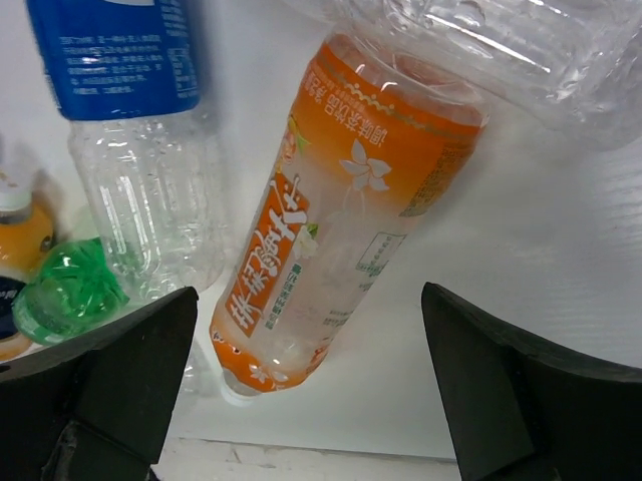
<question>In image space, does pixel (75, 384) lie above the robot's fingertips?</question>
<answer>No.</answer>
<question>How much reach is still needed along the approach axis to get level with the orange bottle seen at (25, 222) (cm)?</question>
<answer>I'd say 11.9 cm.</answer>
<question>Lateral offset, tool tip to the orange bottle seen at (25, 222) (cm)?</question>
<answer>Estimate: 21.5 cm to the left.</answer>
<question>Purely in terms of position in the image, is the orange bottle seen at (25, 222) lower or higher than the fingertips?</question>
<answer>The orange bottle seen at (25, 222) is higher in the image.</answer>
